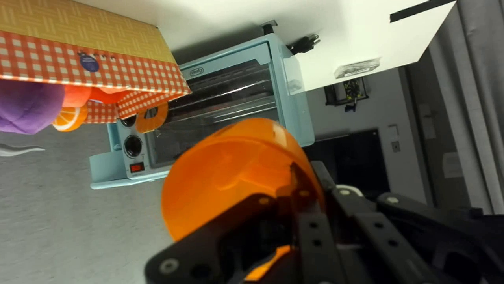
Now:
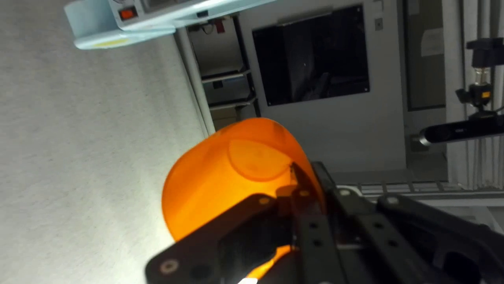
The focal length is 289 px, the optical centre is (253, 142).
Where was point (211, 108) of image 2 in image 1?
hidden
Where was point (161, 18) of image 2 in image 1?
[163, 172]
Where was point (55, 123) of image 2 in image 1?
[69, 239]
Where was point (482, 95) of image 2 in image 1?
hidden
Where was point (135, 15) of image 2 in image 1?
[142, 169]
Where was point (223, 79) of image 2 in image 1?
hidden
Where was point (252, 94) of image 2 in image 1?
hidden
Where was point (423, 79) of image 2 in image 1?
[451, 201]
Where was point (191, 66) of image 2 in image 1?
hidden
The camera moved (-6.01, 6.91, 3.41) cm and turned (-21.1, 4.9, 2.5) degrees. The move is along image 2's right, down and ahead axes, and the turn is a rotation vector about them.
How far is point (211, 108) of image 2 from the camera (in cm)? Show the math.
Match in image 1: hidden, so can't triangulate
Depth by eye: about 420.9 cm
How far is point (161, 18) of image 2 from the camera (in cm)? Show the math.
Match in image 1: (163, 172)
Lens distortion: small
With the camera's turn undone = (163, 172) rotated by (21.1, -4.9, -2.5) degrees = (131, 68)
Disparity in y = 68 - 18 = 50 px
Pixels from centre = 68 - 142 = -74 px
Depth = (focal length * move down - pixels from centre * move ahead) / disparity = (289 * 6.91 - (-74) * 3.41) / 50 = (1996.99 - (-252.34)) / 50 = 2249.33 / 50 = 45.0 cm
